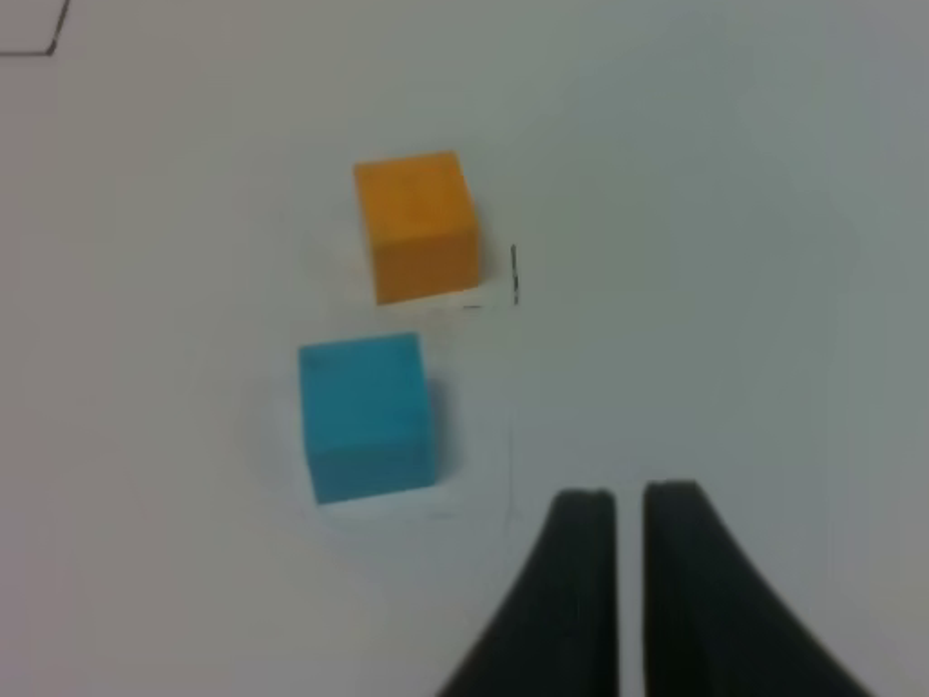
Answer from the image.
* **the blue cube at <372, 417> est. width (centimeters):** 4.2
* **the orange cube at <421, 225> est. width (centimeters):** 4.1
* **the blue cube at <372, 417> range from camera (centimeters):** 35.8
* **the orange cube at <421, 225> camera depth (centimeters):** 40.5
